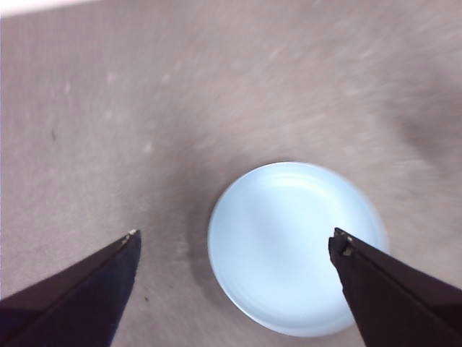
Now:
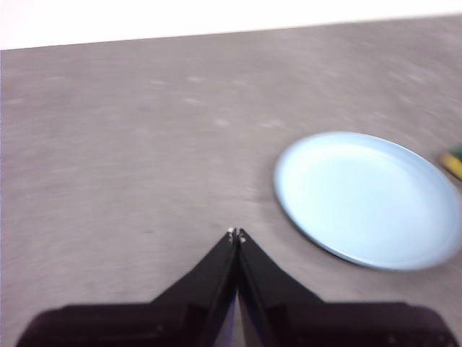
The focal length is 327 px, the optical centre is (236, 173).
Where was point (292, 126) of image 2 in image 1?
[224, 146]
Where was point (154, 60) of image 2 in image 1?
[55, 47]
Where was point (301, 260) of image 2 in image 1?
[231, 328]
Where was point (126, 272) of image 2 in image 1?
out of view
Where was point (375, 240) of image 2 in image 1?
[301, 296]
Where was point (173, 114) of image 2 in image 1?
[88, 139]
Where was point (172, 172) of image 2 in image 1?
[93, 229]
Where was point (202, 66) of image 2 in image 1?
[117, 54]
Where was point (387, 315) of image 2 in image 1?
on the gripper
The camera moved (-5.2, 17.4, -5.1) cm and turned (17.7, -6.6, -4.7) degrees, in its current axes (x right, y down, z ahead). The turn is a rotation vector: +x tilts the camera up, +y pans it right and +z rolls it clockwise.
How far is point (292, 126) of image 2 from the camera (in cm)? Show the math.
Match in image 1: (224, 146)
Lens distortion: small
Without the rotation = (224, 146) rotated by (-17.7, 6.6, 4.7) degrees = (260, 249)
Parallax in y = 249 − 126 = 123 px
Pixels from centre = 249 − 173 = 76 px
Depth = (focal length × move down − pixels from centre × move ahead) ÷ parallax = (327 × 17.4 − 76 × (-5.1)) ÷ 123 = (5689.8 − (-387.6)) ÷ 123 = 6077.4 ÷ 123 = 49.4 cm
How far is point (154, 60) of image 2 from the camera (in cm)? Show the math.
Match in image 1: (55, 47)
Lens distortion: small
Without the rotation = (55, 47) rotated by (-17.7, 6.6, 4.7) degrees = (117, 146)
Parallax in y = 146 − 60 = 86 px
Pixels from centre = 146 − 173 = -27 px
Depth = (focal length × move down − pixels from centre × move ahead) ÷ parallax = (327 × 17.4 − (-27) × (-5.1)) ÷ 86 = (5689.8 − 137.7) ÷ 86 = 5552.1 ÷ 86 = 64.6 cm
